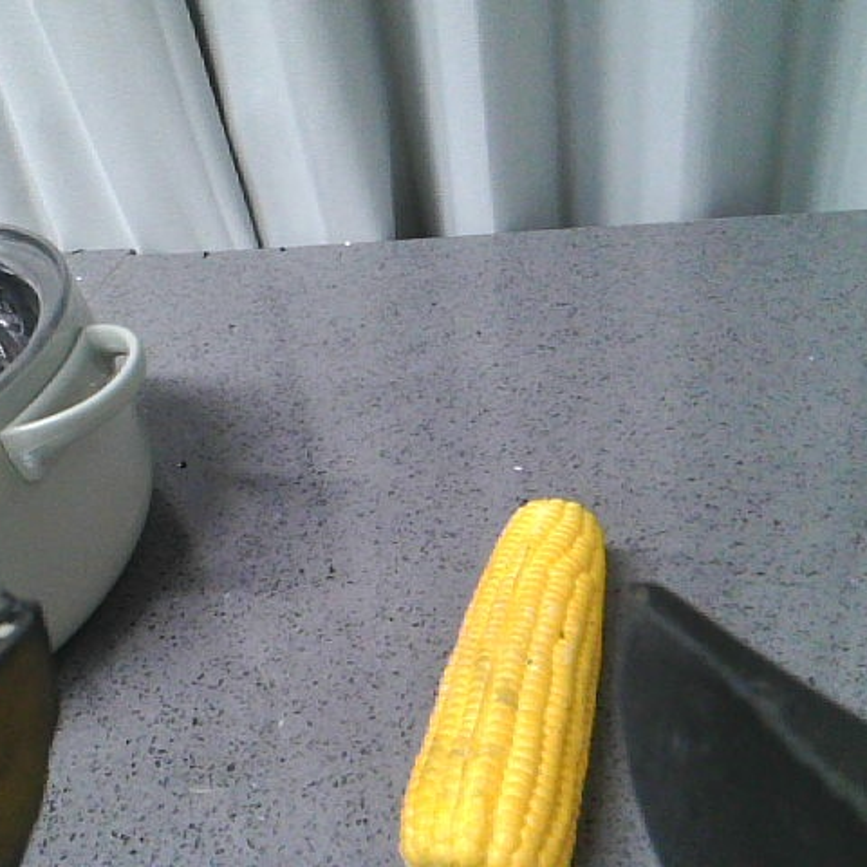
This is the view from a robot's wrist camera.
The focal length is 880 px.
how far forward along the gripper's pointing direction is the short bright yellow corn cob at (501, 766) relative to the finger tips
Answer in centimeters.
about 11.1 centimeters

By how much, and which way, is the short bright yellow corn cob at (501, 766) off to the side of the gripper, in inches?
right by 2.1 inches

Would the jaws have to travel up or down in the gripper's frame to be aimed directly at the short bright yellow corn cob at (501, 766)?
down

